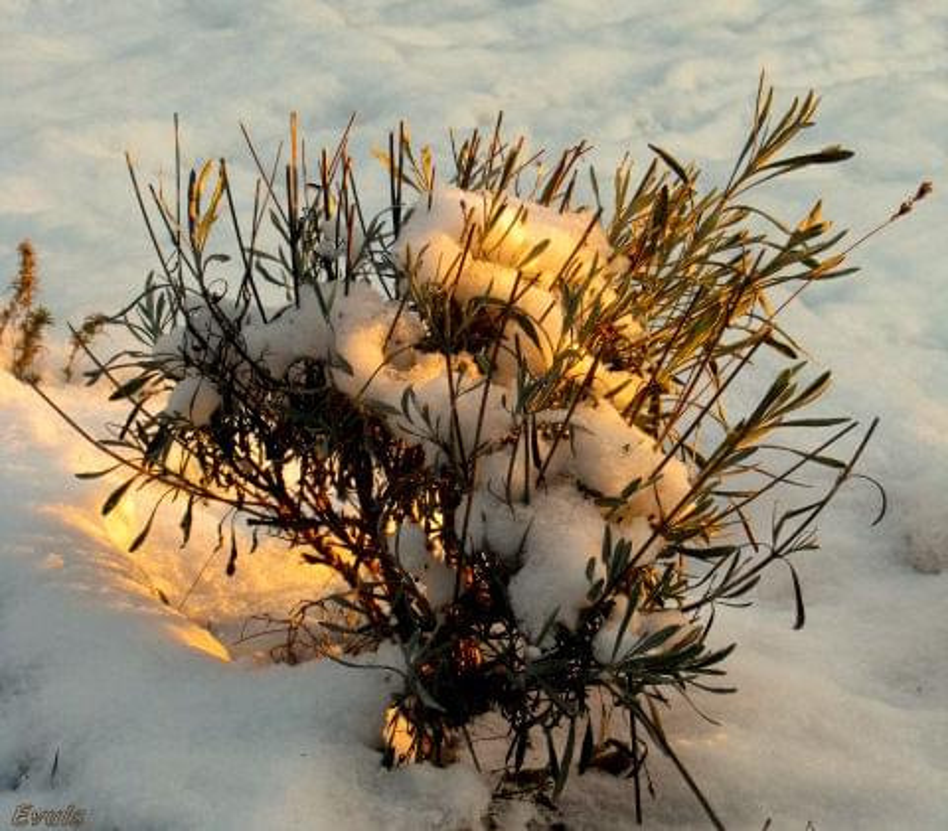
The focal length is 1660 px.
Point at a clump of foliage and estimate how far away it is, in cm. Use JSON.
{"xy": [492, 423], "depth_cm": 86.5}
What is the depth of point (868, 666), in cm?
119.6
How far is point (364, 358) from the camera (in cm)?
87.9
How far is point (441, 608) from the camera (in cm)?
89.7
